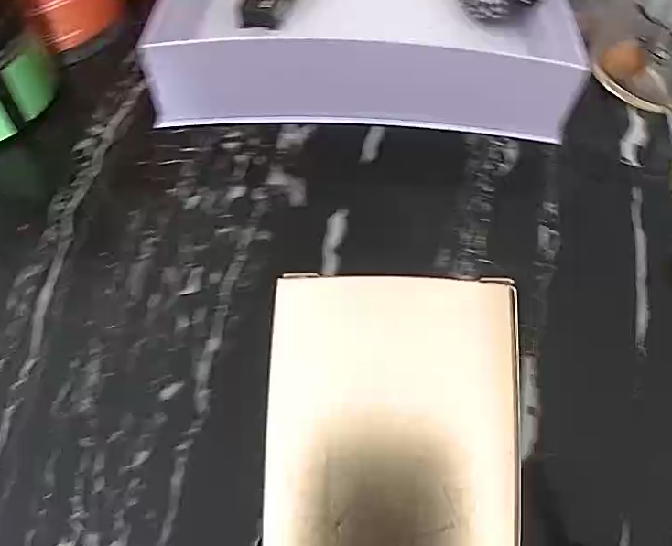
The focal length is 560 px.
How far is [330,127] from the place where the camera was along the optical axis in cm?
30.3

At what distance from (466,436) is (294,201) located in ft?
0.66

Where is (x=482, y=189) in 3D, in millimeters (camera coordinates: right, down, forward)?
(75, -45, 284)

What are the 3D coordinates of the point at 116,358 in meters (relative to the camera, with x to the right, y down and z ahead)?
(-0.098, 0.034, 0.237)

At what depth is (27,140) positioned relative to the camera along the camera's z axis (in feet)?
1.00

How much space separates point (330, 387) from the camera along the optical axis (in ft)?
0.31

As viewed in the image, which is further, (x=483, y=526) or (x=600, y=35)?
(x=600, y=35)

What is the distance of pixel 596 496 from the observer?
20.8 centimetres

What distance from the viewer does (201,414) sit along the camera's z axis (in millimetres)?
224

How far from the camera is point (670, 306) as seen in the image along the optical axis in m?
0.26

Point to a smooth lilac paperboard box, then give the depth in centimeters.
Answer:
[360, 72], 27.3 centimeters

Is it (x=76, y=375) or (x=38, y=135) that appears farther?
(x=38, y=135)

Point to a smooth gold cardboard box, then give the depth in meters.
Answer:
[392,520], 0.085 meters

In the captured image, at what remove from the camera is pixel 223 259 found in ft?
0.86

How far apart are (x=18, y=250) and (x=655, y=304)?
0.33m

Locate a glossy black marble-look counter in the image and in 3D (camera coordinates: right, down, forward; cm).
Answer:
(94, 356), at (-11.0, 3.3, 23.7)

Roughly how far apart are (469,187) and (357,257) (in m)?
0.07

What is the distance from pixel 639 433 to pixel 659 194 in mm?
151

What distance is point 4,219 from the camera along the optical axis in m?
0.28

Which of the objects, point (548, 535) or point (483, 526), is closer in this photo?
point (483, 526)
